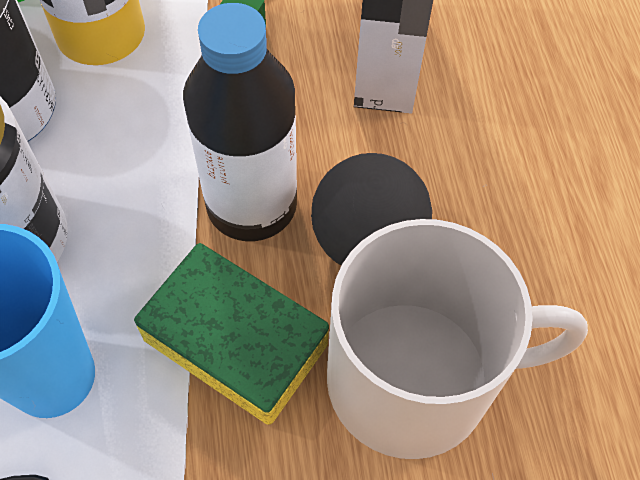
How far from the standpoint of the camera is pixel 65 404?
1.369 feet

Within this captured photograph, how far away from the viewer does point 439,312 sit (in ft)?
1.500

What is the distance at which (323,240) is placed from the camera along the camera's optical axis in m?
0.440

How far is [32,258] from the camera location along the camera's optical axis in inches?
14.64

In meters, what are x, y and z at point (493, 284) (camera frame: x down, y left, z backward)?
(0.021, -0.083, -0.392)

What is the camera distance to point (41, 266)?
1.226 ft

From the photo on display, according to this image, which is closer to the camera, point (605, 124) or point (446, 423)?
point (446, 423)

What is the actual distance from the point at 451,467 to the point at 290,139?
0.188 metres

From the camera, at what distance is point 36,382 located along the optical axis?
14.59 inches

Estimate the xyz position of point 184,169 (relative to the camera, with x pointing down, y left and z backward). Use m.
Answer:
(-0.043, 0.083, -0.502)

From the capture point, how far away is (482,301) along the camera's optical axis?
41.2 centimetres

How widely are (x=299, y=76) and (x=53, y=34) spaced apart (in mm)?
162

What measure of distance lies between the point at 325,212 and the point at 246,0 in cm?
18.5

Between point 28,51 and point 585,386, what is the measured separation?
363mm

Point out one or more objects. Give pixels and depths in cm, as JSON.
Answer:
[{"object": "sponge", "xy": [233, 332], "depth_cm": 42.1}, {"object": "bottle", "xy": [242, 125], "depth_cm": 38.6}]

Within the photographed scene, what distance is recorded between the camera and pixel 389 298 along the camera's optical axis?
1.473 ft

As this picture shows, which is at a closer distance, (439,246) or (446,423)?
(446,423)

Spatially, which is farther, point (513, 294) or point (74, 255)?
point (74, 255)
